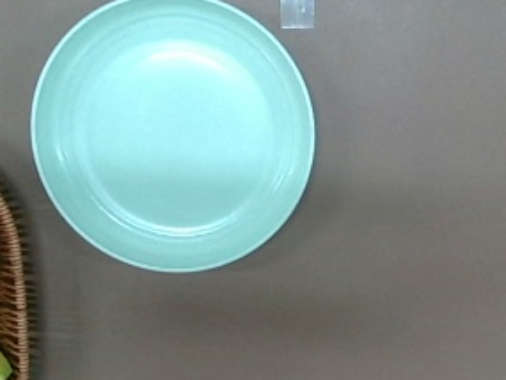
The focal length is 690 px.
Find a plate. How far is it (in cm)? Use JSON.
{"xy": [174, 114], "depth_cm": 50.1}
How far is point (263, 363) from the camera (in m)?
0.551
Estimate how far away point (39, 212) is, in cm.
51.8
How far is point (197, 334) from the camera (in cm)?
54.4
